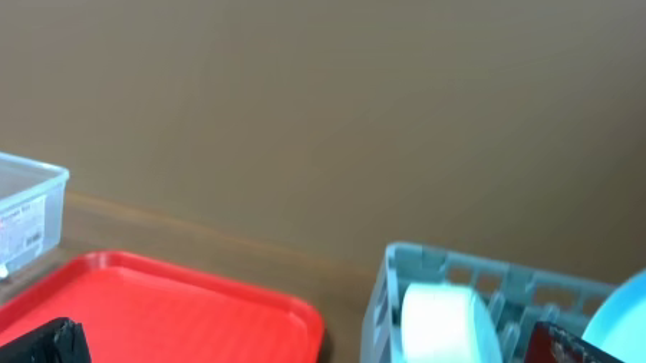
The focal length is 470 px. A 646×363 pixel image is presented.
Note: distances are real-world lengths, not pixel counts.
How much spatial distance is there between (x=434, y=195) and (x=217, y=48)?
35.1 cm

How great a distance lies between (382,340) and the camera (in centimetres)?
38.9

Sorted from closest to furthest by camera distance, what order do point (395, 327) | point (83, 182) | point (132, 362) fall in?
1. point (395, 327)
2. point (132, 362)
3. point (83, 182)

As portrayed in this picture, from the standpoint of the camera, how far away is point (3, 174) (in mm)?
563

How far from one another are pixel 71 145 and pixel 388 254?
1.694ft

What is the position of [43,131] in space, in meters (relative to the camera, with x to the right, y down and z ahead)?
(-0.434, -0.078, 0.700)

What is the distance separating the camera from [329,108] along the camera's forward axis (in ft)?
2.022

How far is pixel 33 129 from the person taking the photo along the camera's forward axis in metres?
0.702

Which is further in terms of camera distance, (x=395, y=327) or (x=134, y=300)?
(x=134, y=300)

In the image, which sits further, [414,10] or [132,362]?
[414,10]

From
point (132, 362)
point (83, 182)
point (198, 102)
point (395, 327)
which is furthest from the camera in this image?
point (83, 182)

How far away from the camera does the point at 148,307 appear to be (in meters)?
0.496

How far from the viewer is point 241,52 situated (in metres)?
0.613

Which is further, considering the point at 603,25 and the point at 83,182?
the point at 83,182

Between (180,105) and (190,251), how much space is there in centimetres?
20.6

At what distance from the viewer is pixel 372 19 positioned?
1.885ft

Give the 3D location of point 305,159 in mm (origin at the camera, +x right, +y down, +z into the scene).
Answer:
(-25, -30, 643)

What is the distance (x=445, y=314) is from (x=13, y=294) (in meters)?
0.431

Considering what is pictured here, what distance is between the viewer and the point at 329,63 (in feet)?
1.964

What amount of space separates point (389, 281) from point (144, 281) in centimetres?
28.9

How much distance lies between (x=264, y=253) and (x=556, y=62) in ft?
1.457

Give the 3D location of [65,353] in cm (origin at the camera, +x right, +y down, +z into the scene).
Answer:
(-4.9, 3.2, 8.6)

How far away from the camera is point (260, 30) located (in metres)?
0.601
